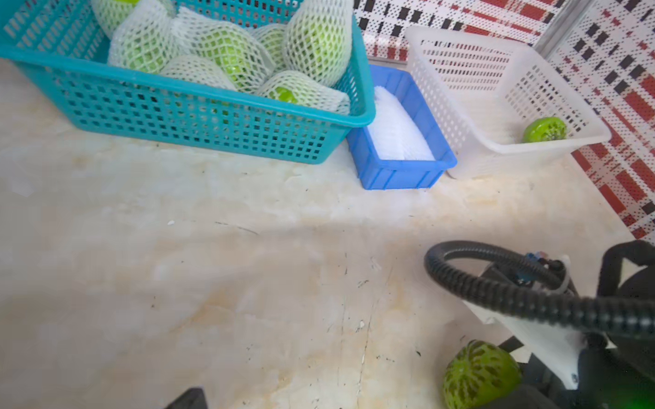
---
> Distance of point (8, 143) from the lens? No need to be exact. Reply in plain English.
14 inches, roughly.
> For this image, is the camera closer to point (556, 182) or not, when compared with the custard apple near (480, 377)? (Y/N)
N.
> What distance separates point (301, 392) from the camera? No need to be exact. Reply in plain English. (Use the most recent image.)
It's about 11 inches away.
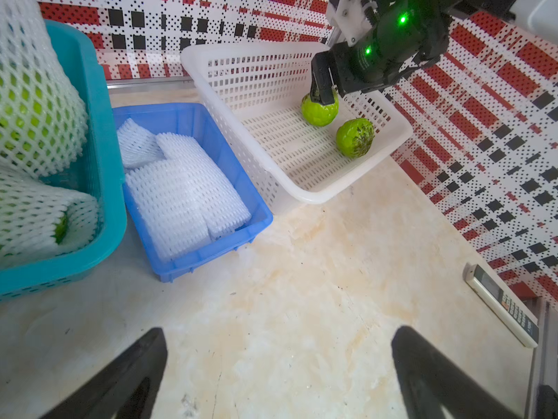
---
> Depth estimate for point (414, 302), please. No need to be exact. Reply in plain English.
Approximately 15 inches.
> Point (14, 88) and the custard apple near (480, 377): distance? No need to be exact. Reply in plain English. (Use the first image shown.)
Roughly 22 inches.
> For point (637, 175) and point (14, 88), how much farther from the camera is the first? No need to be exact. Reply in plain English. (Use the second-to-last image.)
About 8 inches.
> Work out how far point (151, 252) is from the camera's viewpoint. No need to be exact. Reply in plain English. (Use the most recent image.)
That's 8 inches.
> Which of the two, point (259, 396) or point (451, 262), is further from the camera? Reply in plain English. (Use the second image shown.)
Probably point (451, 262).
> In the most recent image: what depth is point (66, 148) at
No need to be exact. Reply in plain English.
The depth is 8 inches.
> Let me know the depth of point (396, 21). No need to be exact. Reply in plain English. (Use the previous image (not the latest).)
The depth is 26 inches.
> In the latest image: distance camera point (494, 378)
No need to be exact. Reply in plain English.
14 inches or so.
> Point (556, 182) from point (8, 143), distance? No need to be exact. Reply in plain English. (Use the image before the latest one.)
approx 31 inches
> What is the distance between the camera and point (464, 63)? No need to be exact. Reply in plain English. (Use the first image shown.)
That's 24 inches.
